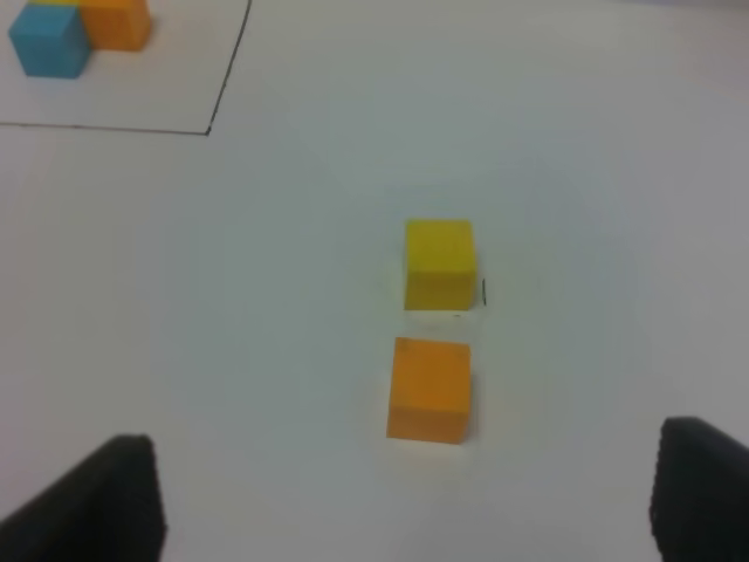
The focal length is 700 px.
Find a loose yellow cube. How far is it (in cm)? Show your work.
Location: (439, 265)
Edge pixels: (441, 219), (441, 309)
Size in the image = 309 - 219 = 90 px
True size ≈ 5.4 cm
Distance = focal length × true size / size in the image = 700 × 5.4 / 90 = 42.0 cm
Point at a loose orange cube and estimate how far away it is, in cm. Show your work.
Location: (430, 388)
Edge pixels: (427, 440), (436, 342)
Size in the image = √((436 - 427)² + (440 - 342)²) = 98 px
True size ≈ 5.1 cm
Distance = focal length × true size / size in the image = 700 × 5.1 / 98 = 36.4 cm
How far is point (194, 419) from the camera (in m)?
0.38
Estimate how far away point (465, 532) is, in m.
0.34
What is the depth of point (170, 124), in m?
0.53
